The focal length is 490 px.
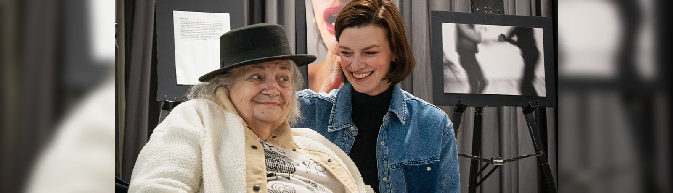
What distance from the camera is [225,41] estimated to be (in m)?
1.66

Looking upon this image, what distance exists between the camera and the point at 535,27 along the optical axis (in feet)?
11.4

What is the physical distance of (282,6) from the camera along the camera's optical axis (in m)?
3.64

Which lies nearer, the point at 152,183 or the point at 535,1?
the point at 152,183

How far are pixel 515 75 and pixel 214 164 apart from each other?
8.63ft

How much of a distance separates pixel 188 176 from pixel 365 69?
83 centimetres

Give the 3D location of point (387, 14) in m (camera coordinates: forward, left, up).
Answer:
(1.90, -0.20, 0.32)

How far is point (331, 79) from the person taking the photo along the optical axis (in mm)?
3645

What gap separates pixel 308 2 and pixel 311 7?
4cm

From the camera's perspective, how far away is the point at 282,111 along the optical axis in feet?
5.56

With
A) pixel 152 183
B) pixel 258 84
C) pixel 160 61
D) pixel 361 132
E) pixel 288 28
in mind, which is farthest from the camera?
pixel 288 28

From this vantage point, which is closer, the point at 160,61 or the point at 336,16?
the point at 160,61

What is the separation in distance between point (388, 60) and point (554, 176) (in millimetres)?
3015

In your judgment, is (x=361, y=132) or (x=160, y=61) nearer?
(x=361, y=132)

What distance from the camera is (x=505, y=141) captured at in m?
4.10

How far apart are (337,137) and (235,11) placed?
5.27 ft

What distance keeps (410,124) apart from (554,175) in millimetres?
2950

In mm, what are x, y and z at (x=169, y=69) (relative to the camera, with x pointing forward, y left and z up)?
(2986, 1022, 163)

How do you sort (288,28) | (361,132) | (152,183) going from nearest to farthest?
(152,183) < (361,132) < (288,28)

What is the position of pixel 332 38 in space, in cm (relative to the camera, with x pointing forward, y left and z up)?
(366, 3, 44)

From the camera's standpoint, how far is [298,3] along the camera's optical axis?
3623 mm

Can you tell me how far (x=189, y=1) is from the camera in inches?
121

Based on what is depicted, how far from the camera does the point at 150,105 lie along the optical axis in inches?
137
